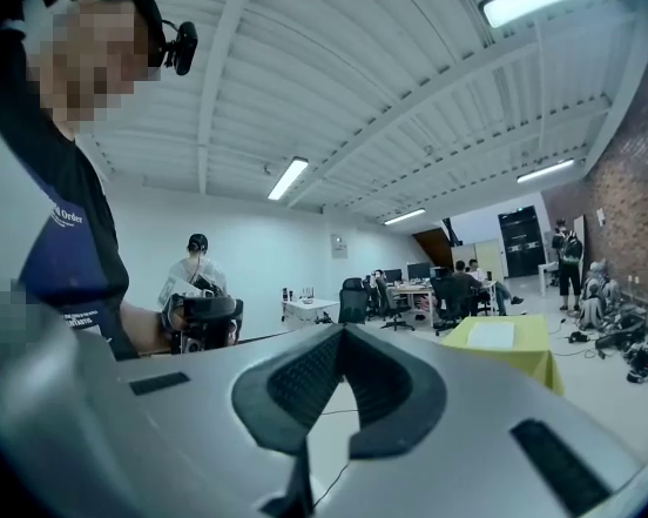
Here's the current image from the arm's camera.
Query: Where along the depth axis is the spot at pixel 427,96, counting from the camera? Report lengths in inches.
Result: approx. 44.0 inches
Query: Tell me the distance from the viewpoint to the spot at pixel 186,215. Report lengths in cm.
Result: approx. 282.4 centimetres
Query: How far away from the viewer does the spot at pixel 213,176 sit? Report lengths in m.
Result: approx. 2.775 metres
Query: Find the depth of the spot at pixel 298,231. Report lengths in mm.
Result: approx. 3979 millimetres
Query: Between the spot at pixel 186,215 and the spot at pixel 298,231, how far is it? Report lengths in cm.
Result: approx. 230.9 centimetres
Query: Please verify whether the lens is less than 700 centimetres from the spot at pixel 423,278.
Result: yes
